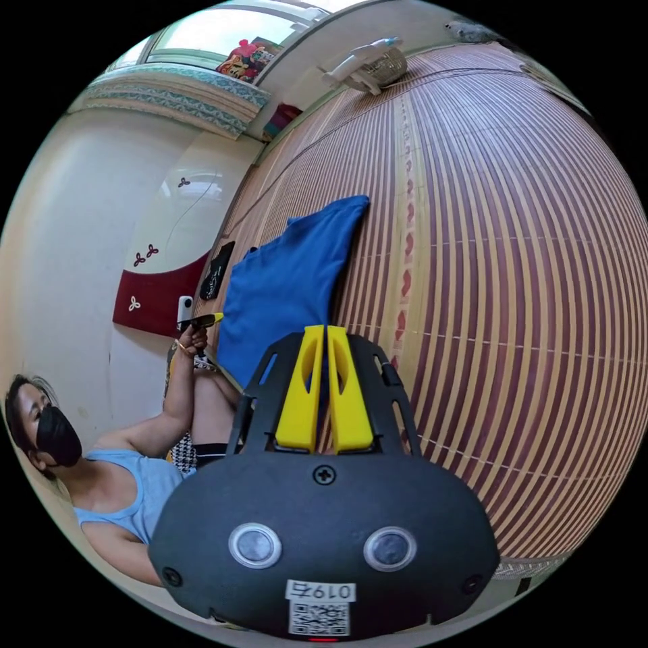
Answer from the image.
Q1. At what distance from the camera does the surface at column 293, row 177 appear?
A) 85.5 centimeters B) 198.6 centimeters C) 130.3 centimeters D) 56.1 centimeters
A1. D

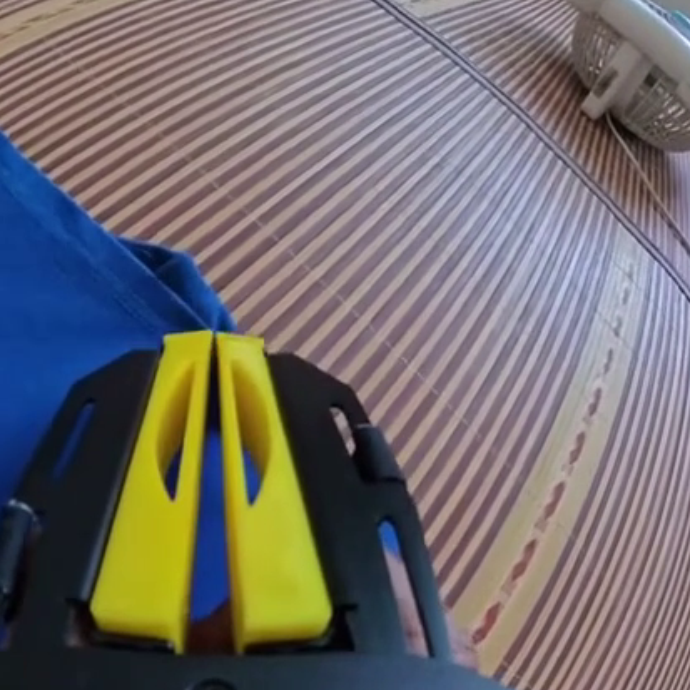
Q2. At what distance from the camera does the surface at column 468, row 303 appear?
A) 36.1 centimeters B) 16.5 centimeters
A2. A

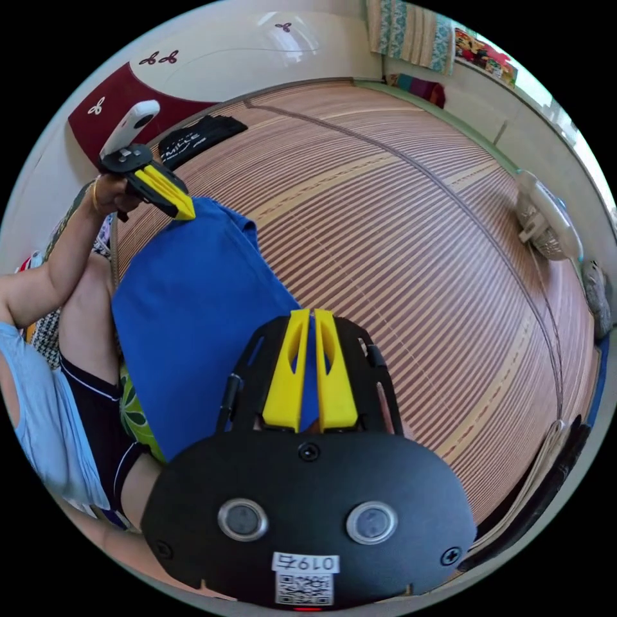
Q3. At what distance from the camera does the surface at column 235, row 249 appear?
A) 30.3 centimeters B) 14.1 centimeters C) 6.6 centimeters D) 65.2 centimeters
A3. A

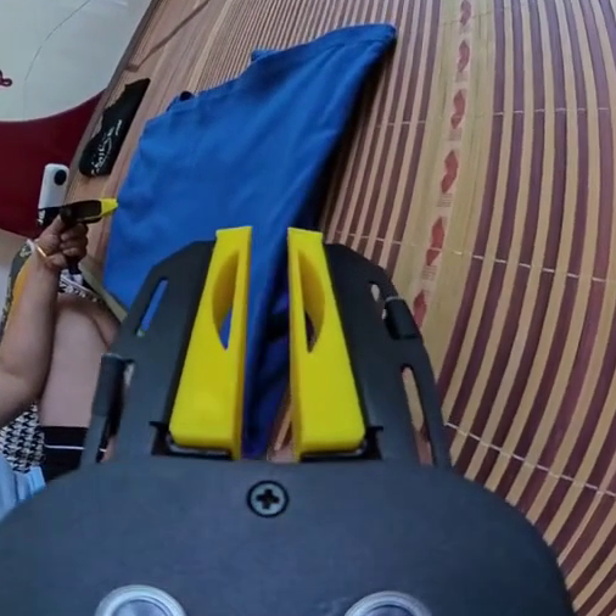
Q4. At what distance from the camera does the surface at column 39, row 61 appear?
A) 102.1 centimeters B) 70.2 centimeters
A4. A

